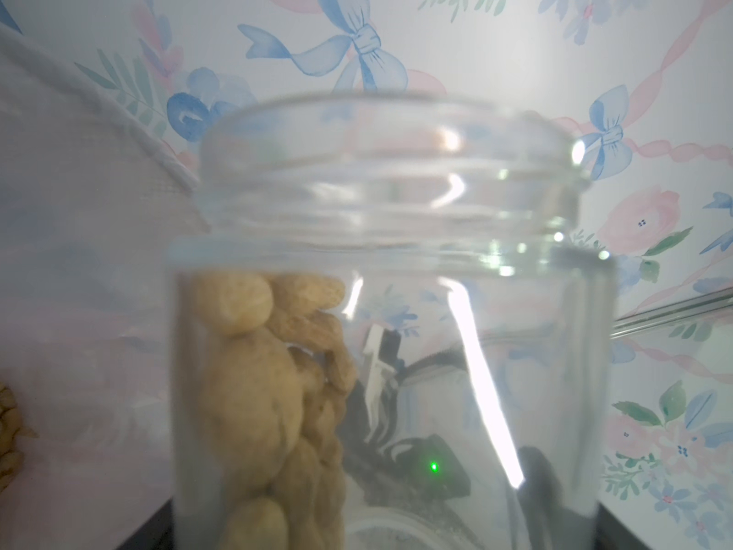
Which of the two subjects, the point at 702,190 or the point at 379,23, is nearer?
the point at 379,23

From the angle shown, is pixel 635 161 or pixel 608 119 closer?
pixel 608 119

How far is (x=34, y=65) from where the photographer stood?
12.3 centimetres

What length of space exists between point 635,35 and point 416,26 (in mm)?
278

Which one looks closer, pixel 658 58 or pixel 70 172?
pixel 70 172

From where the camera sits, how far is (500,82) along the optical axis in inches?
16.23

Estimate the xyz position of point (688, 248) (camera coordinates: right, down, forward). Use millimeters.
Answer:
(666, -51, 600)

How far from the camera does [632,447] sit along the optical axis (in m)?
0.619

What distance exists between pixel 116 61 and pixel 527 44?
513mm

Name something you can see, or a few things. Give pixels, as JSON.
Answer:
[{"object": "open jar", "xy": [391, 285]}]

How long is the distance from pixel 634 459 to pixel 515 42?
77.3cm

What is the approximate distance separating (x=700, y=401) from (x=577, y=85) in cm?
67.6

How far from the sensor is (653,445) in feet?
1.991

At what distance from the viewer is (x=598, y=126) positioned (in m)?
0.449

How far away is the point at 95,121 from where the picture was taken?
13.9cm

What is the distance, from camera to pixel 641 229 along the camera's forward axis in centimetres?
57.0

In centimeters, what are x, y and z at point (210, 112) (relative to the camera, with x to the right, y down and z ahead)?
(-21.5, -21.0, 44.1)

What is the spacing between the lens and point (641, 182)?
50.5 centimetres
